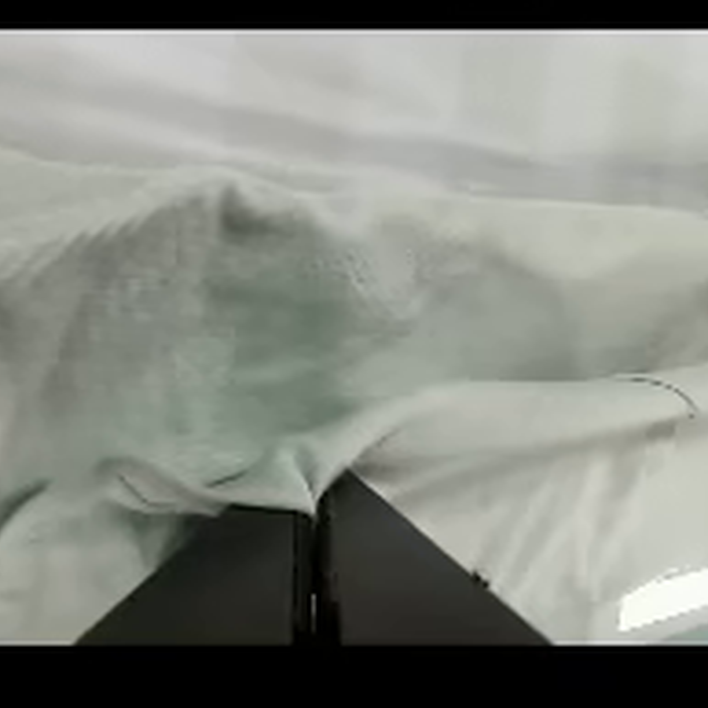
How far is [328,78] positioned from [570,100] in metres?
0.11

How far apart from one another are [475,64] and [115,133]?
123mm

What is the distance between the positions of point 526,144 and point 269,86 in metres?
0.10

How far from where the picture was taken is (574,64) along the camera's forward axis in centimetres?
30.2

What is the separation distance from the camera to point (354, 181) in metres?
0.25

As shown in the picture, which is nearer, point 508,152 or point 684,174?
point 508,152

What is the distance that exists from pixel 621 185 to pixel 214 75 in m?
0.18

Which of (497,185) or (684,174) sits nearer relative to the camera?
(497,185)

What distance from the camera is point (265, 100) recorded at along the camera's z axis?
0.22 metres

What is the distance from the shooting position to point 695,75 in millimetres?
351

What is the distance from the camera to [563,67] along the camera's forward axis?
299mm

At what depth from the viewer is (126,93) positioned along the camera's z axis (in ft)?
0.65

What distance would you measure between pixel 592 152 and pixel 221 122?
0.508 feet

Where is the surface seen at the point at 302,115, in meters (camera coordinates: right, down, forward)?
(-0.014, -0.063, 0.232)

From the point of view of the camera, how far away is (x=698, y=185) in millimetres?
366

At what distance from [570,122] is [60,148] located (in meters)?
0.18

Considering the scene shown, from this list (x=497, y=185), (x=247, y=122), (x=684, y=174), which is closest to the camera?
(x=247, y=122)

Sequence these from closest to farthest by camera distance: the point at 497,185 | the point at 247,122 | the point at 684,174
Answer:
the point at 247,122, the point at 497,185, the point at 684,174

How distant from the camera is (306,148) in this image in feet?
0.77

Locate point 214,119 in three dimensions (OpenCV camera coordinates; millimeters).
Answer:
(-34, -58, 215)

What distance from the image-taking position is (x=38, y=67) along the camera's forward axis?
0.19 meters

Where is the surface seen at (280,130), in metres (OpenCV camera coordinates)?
(-0.019, -0.058, 0.228)

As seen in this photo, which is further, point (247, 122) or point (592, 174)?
point (592, 174)
